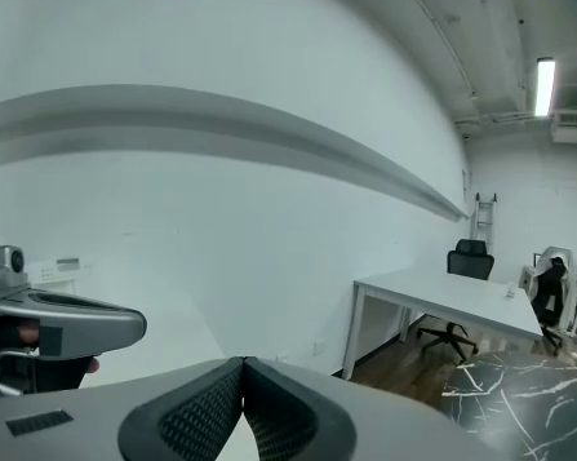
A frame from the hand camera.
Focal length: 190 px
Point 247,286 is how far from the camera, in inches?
29.4 inches or so.
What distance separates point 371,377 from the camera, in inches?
The camera is 45.8 inches from point 371,377.
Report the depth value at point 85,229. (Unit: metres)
Roughly 0.403 metres.
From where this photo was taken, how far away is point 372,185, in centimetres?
I'd say 125.9 centimetres.
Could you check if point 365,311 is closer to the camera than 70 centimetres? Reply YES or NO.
NO
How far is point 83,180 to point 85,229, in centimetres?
Close to 15.9 centimetres.
